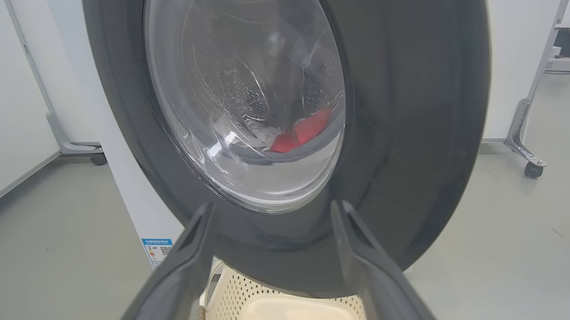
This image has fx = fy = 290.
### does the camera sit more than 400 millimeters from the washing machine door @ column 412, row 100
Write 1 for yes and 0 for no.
0

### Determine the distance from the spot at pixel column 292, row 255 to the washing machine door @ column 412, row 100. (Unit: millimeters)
216 millimeters.

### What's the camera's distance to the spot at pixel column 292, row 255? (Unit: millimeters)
327 millimeters.

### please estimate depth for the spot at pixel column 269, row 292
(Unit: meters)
0.599 meters.

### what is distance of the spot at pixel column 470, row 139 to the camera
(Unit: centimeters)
17.1 centimeters.

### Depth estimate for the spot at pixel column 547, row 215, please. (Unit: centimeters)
83.6 centimeters.

